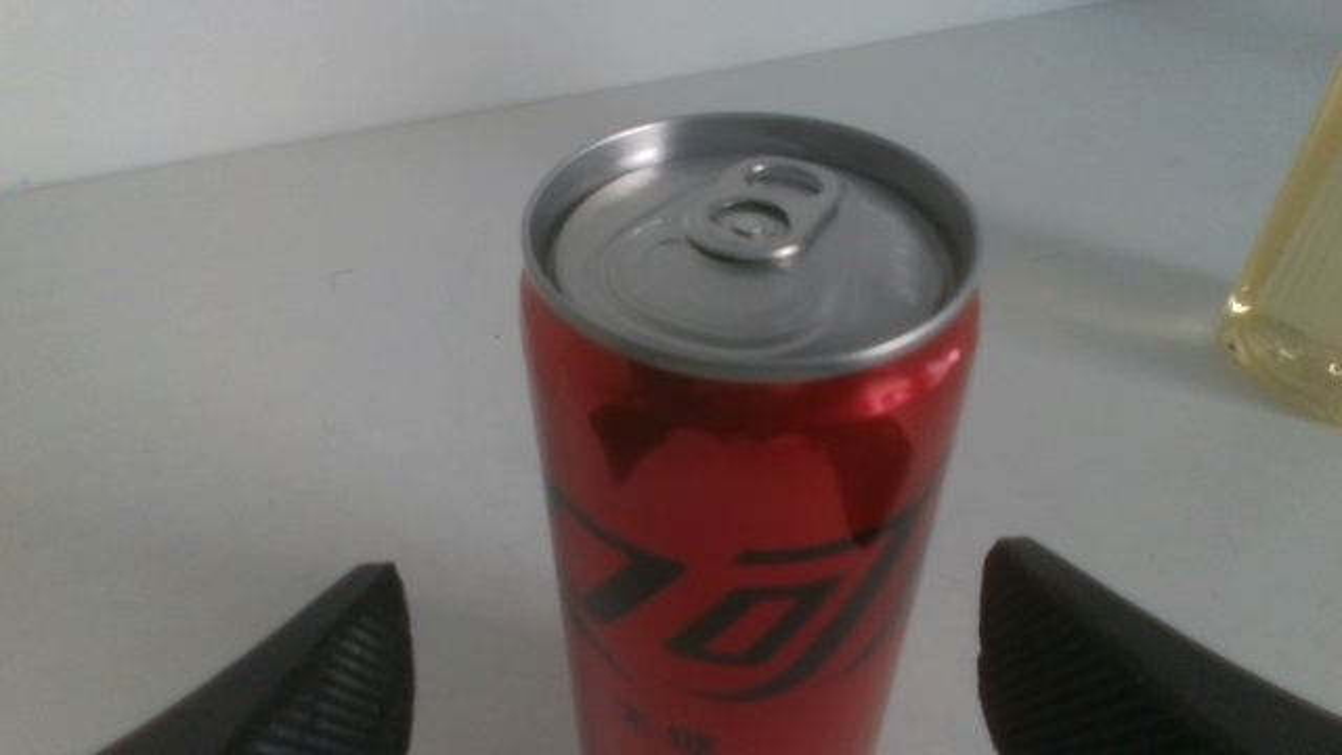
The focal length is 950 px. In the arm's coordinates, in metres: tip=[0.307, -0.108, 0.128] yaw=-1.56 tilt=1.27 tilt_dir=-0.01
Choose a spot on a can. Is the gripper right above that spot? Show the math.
Can: at (749, 420)
Going straight down, the gripper lands at: (703, 624)
Error right in the image ≈ 0.003 m
Error up in the image ≈ -0.001 m
Image right, in the arm's axes = (cos(yaw), sin(yaw)) = (cos(-1.56), sin(-1.56)) = (0.011, -1.000)
Image up, in the arm's axes = (-sin(yaw), cos(yaw)) = (1.000, 0.011)
Move = error right * image right + error up * image up = 0.003 * (0.011, -1.000) + (-0.001) * (1.000, 0.011) = (-0.001, -0.003) m
New position = tip + move = (0.307, -0.108) + (-0.001, -0.003) = (0.306, -0.111) m
Length of the move = sqrt((-0.001)^2 + (-0.003)^2) = 0.003 m
Lined up (within 0.02 m)? 0.003 < 0.02, so yes
